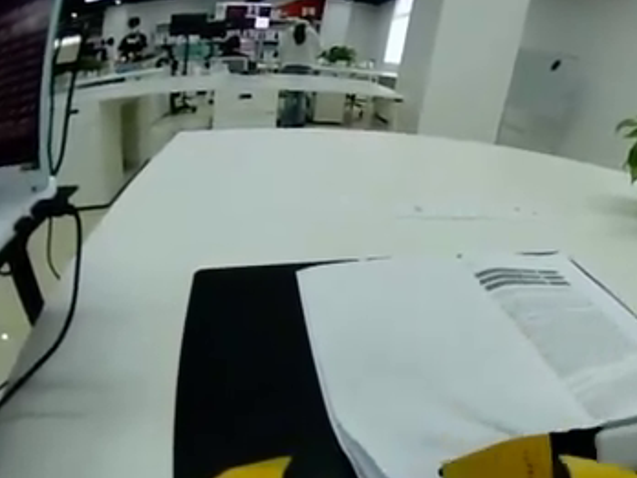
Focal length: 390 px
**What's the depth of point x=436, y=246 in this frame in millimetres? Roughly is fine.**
474 mm

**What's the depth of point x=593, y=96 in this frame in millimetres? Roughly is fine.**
2332 mm

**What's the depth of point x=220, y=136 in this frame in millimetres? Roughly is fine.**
971 mm

